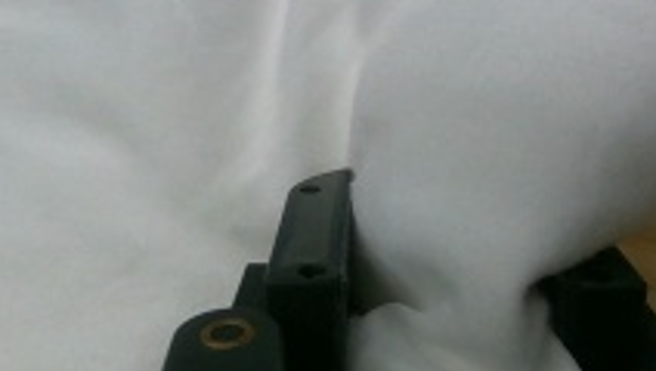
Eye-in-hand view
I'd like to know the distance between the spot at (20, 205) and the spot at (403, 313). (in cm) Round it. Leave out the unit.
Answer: 7
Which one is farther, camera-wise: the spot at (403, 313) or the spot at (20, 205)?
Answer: spot at (20, 205)
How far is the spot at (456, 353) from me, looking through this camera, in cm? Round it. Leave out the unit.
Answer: 8
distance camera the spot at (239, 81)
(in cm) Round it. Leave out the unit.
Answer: 11
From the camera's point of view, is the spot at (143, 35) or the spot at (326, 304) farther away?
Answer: spot at (143, 35)
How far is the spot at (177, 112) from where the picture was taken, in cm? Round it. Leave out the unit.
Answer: 12
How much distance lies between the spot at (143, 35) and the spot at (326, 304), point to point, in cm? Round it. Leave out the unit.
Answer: 7
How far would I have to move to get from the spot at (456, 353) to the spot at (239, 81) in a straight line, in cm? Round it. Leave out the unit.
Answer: 6
